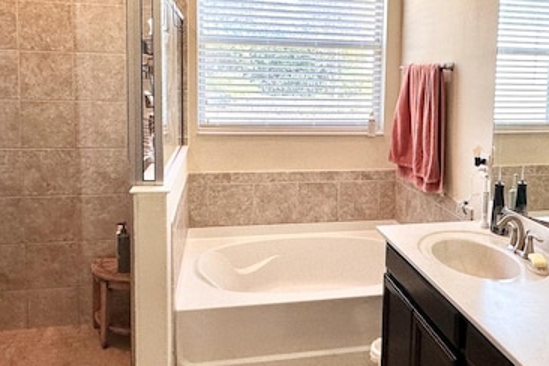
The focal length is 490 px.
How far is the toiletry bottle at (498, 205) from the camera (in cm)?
209.2
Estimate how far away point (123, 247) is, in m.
2.184
